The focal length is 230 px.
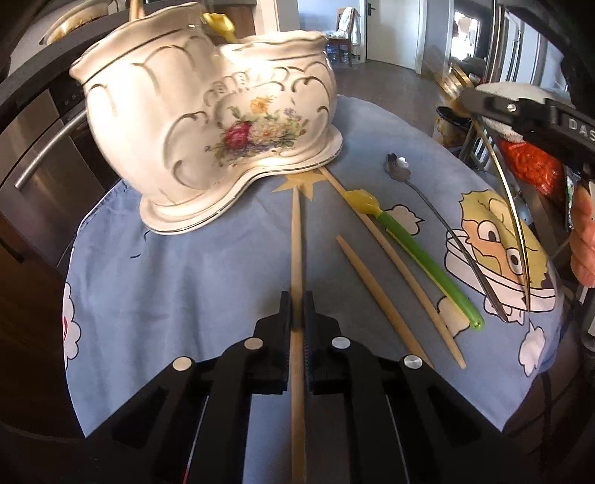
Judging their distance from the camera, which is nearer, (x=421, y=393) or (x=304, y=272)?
(x=421, y=393)

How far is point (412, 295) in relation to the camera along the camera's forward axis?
0.126m

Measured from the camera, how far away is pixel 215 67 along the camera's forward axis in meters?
0.093

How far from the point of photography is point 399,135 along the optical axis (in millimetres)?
227

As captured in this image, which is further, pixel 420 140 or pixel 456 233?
pixel 420 140

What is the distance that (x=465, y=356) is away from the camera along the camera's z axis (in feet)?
0.323

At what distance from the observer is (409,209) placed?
16.6 centimetres

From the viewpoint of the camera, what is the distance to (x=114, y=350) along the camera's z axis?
0.356 ft

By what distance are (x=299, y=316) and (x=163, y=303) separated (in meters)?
0.090

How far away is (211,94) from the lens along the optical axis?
96 mm

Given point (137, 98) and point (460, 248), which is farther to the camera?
point (460, 248)

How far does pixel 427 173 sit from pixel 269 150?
151 mm

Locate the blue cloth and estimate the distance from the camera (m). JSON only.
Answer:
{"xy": [186, 268], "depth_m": 0.147}

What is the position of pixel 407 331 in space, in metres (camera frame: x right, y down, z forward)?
(0.065, 0.050, 0.114)

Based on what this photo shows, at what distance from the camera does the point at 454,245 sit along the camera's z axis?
143 millimetres

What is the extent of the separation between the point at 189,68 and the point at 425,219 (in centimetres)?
18.7

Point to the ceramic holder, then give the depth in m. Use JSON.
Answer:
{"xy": [193, 123], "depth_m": 0.098}

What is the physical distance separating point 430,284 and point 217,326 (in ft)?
0.446

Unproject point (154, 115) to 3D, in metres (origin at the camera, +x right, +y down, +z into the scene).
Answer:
(-0.068, -0.062, 0.082)
